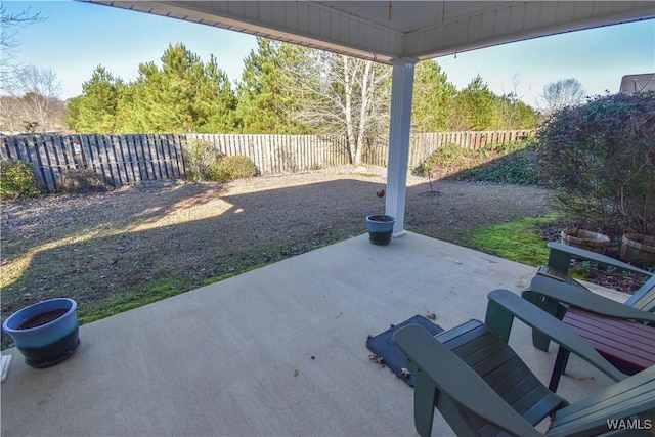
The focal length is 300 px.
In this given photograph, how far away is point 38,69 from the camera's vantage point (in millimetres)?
12492

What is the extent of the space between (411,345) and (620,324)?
1.50m

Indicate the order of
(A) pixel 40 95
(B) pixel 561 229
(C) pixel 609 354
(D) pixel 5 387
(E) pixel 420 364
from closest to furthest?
(E) pixel 420 364 < (C) pixel 609 354 < (D) pixel 5 387 < (B) pixel 561 229 < (A) pixel 40 95

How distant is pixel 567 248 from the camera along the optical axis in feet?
7.55

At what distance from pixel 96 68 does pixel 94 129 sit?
2944 mm

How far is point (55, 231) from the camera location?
478 centimetres

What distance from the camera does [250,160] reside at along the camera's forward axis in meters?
9.95

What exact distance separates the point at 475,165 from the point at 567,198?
6234mm

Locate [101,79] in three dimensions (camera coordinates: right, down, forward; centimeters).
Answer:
(-1122, -692, 1502)

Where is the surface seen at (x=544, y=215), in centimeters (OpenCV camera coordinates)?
(400, -6, 556)

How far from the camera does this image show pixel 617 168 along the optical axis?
3.60 meters

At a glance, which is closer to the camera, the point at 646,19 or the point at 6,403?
the point at 6,403

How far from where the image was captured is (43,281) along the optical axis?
127 inches

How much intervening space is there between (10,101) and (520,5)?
1635 centimetres

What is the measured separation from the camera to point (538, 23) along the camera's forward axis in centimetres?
276

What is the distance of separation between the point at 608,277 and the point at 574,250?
1.56 meters

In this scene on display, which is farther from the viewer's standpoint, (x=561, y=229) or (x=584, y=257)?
(x=561, y=229)

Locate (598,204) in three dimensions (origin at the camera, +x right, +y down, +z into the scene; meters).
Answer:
(3.62, -0.19, 4.04)

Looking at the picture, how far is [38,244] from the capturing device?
4.29 meters

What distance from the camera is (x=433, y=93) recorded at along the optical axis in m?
12.5

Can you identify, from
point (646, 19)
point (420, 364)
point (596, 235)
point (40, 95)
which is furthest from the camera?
point (40, 95)

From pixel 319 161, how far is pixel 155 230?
8.05 meters

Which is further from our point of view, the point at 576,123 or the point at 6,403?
the point at 576,123
